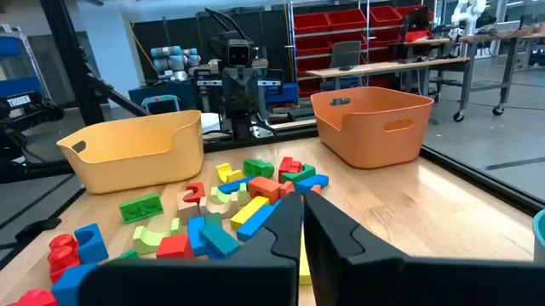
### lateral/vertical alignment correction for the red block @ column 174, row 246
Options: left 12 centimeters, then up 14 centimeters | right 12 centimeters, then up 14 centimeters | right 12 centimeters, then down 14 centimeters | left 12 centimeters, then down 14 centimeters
left 12 centimeters, then down 14 centimeters

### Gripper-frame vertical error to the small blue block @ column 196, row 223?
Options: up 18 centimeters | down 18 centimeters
down 18 centimeters

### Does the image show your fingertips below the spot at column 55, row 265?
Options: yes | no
no

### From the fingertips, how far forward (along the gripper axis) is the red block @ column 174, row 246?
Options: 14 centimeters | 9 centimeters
14 centimeters

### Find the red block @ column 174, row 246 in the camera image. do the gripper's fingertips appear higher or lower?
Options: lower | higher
higher

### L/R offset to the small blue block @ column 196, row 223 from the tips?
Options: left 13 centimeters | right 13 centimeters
left 13 centimeters

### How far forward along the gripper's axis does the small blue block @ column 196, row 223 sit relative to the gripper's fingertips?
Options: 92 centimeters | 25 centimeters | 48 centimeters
25 centimeters

